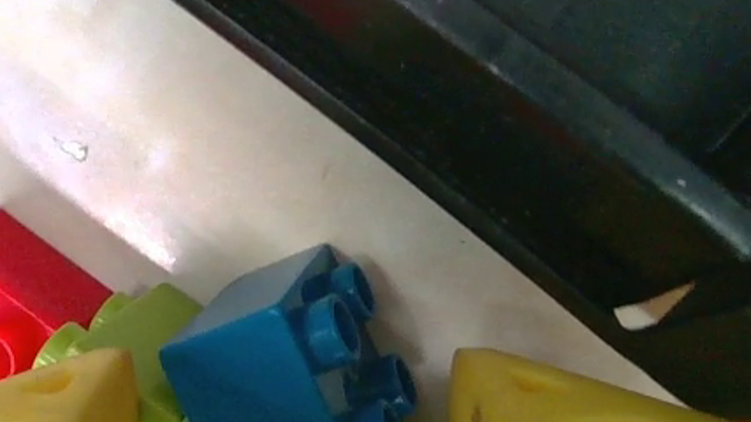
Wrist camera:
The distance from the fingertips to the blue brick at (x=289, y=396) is 0.2 inches.
